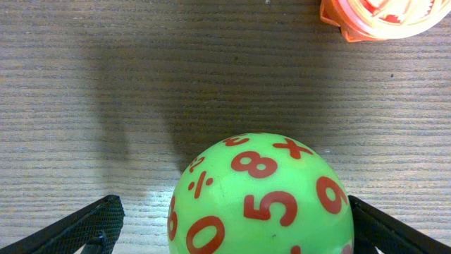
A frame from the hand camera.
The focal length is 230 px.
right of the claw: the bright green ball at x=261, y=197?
Yes.

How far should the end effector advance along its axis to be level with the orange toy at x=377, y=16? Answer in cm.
2.3 cm.

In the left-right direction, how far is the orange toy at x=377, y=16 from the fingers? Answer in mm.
57 mm right.

